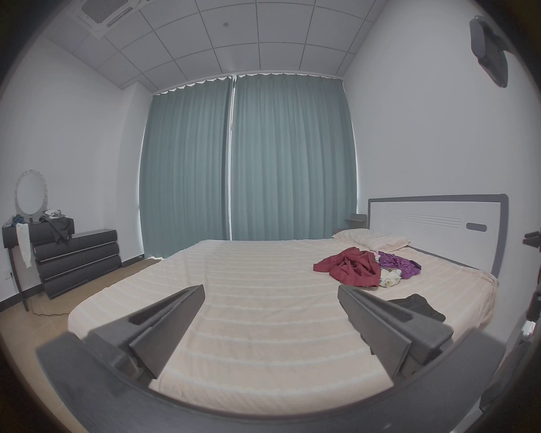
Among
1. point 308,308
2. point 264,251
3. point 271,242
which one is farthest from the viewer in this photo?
point 271,242

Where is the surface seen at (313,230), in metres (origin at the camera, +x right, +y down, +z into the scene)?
(0.591, 0.192, 1.929)

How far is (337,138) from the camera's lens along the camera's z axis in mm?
1834

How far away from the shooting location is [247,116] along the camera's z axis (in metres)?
1.802

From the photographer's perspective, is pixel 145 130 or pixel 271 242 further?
pixel 145 130

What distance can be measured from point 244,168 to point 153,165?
1.483 m

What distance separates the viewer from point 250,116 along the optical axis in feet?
5.912

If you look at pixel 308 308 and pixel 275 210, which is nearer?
pixel 308 308

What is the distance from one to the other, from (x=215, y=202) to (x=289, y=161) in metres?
1.127

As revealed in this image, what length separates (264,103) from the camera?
5.866 ft

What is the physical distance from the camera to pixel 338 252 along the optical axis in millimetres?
1100

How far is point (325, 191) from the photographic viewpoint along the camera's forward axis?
1898mm

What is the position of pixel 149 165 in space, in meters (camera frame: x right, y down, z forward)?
(-1.898, -0.814, 1.834)

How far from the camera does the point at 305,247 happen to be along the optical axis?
1297mm

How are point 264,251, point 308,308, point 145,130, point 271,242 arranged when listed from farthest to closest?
point 145,130 > point 271,242 > point 264,251 > point 308,308

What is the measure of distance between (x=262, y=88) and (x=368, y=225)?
2.430 meters

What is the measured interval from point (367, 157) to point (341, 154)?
38.4cm

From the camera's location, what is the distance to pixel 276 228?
6.298 ft

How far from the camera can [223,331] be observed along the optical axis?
1.214ft

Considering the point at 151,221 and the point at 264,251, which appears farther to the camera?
the point at 151,221

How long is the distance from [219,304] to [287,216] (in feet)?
4.945

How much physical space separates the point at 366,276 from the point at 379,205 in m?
1.175

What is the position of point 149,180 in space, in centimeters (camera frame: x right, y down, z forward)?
(-187.8, -55.8, 185.5)
